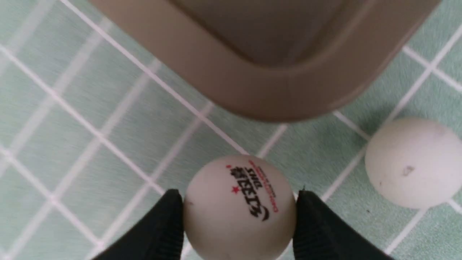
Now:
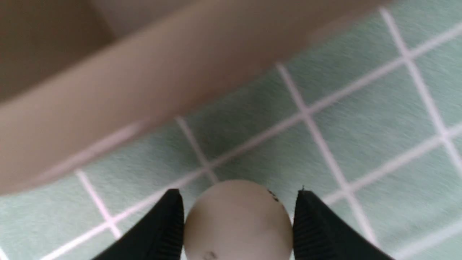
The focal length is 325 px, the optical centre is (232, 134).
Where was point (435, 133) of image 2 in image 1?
out of view
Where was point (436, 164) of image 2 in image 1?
out of view
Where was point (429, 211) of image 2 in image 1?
out of view
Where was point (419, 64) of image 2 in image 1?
out of view
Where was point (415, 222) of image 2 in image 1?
out of view
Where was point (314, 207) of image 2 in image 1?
on the gripper
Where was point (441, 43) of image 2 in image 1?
out of view
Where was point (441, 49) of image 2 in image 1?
out of view
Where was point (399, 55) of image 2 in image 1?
out of view
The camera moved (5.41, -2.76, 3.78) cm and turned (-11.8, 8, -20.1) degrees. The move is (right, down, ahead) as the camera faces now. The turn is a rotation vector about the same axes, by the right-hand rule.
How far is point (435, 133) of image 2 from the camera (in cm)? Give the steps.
In image 1: out of view, so can't triangulate
Estimated depth ~ 13.5 cm
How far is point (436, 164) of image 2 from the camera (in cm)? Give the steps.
In image 1: out of view, so can't triangulate
Estimated depth ~ 13.5 cm
